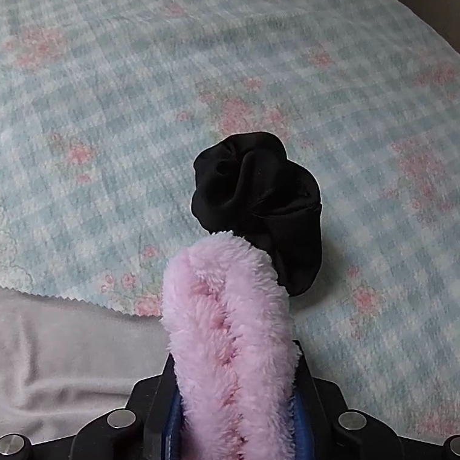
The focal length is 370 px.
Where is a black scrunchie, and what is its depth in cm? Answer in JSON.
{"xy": [252, 190], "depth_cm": 14.4}
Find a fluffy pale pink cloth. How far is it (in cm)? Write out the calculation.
Pixel: (225, 302)
Endpoints: (177, 380), (295, 366)
Size in pixels = √((295 − 177)² + (380 − 366)²) = 119 px
Real size ≈ 3.0 cm
Depth = focal length × real size / size in pixels = 370 × 3.0 / 119 = 9.3 cm
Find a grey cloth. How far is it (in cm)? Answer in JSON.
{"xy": [14, 362], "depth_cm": 15.1}
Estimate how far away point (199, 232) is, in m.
0.18
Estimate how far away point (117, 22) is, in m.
0.21
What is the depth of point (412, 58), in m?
0.23
